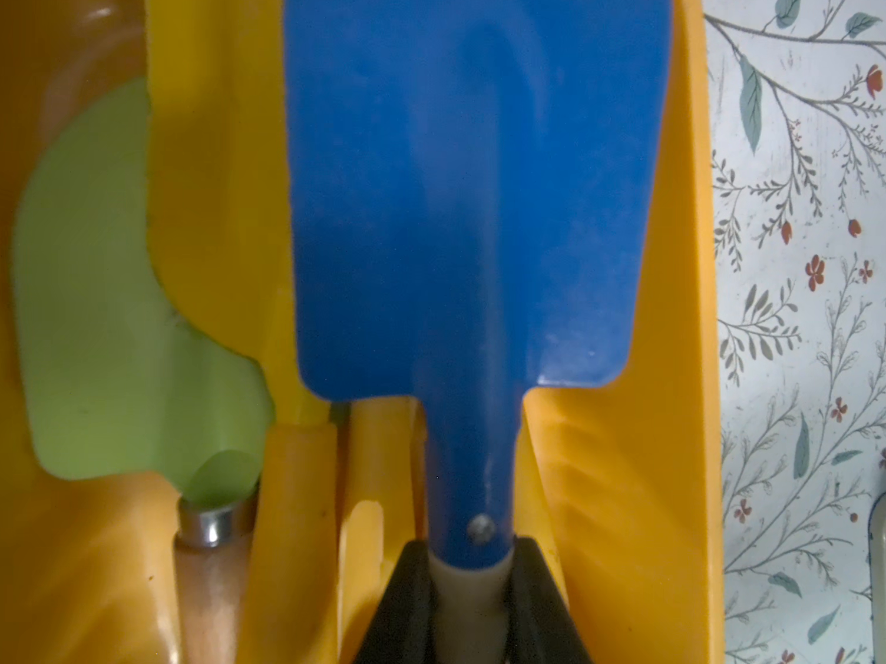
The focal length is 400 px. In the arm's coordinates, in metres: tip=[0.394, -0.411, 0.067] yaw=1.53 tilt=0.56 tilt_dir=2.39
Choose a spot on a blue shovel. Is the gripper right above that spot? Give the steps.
Blue shovel: at (475, 100)
Going straight down, the gripper lands at: (463, 557)
Error right in the picture ≈ -0.008 m (measured in the arm's xy plane; from this camera angle, the point appears right of the landing spot)
Error up in the picture ≈ 0.089 m
Picture right, in the arm's axes = (cos(yaw), sin(yaw)) = (cos(1.53), sin(1.53)) = (0.041, 0.999)
Picture up, in the arm's axes = (-sin(yaw), cos(yaw)) = (-0.999, 0.041)
Move = error right × picture right + error up × picture up = -0.008 × (0.041, 0.999) + 0.089 × (-0.999, 0.041) = (-0.089, -0.004) m
New position = tip + move = (0.394, -0.411) + (-0.089, -0.004) = (0.305, -0.415) m
Distance to move = √((-0.089)² + (-0.004)²) = 0.089 m
Lined up (within 0.02 m)? 0.089 ≥ 0.02, so no
